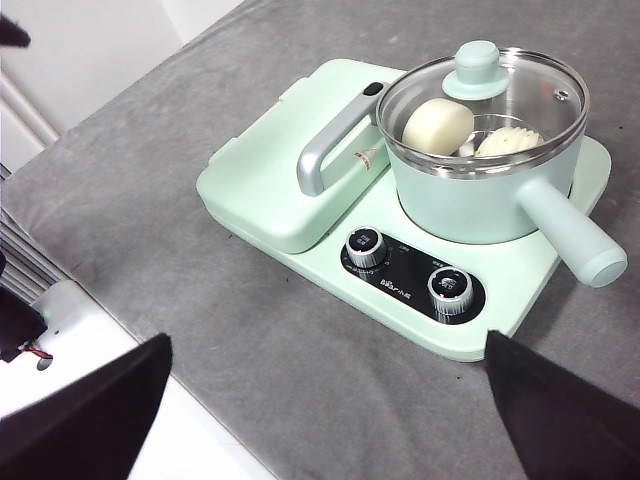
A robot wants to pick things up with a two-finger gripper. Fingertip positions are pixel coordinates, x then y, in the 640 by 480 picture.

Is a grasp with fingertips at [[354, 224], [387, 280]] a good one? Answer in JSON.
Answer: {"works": true}

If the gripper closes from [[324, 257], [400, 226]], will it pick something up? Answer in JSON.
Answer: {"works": false, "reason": "blocked"}

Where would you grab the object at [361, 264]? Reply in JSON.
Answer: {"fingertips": [[350, 224], [386, 282]]}

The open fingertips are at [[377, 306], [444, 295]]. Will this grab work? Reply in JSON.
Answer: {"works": false, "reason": "finger_hits_object"}

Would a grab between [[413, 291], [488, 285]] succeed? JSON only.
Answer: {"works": true}

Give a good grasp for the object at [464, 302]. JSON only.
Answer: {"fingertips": [[416, 295], [487, 292]]}

